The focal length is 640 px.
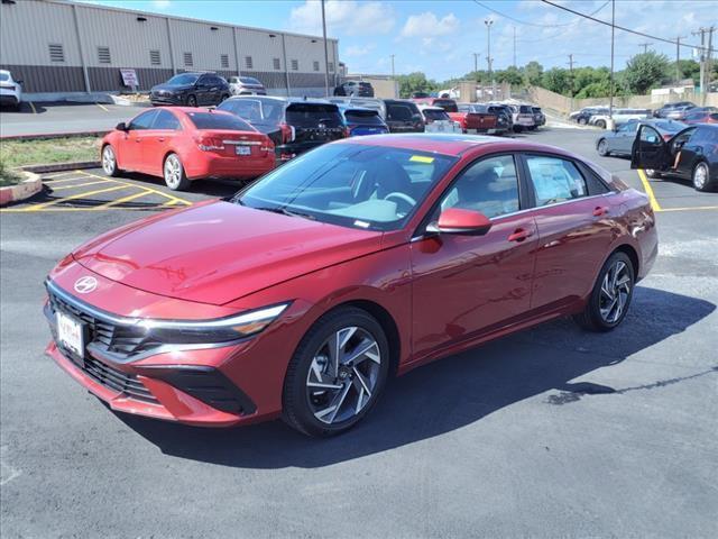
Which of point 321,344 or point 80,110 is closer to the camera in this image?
point 321,344

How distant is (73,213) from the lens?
9.65 metres

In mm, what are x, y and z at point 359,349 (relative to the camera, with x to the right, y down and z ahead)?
(3, 439, 3496)

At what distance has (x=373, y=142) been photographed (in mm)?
4672

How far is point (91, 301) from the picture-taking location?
3.20 metres

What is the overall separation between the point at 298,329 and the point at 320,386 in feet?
1.33

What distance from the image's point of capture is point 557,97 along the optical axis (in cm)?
7488

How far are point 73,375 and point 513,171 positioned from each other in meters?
3.10

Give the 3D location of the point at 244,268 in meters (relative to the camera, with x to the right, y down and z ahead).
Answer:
(-0.57, 0.00, 3.17)

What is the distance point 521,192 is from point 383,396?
5.70 feet

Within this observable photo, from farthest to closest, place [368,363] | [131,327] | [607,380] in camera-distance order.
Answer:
[607,380], [368,363], [131,327]

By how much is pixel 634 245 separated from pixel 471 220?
2.40m

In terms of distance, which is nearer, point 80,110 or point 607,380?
point 607,380

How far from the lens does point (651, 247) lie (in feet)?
18.7

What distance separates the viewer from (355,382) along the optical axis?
3.56 meters

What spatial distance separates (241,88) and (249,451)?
110 ft

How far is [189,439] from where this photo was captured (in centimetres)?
348

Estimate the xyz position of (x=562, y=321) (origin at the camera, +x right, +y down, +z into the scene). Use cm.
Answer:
(181, 46, 567)

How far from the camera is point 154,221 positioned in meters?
4.09

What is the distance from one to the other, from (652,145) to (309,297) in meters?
14.5

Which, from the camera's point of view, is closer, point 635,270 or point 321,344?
point 321,344

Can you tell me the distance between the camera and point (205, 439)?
137 inches

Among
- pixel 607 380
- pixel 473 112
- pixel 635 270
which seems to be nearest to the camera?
pixel 607 380
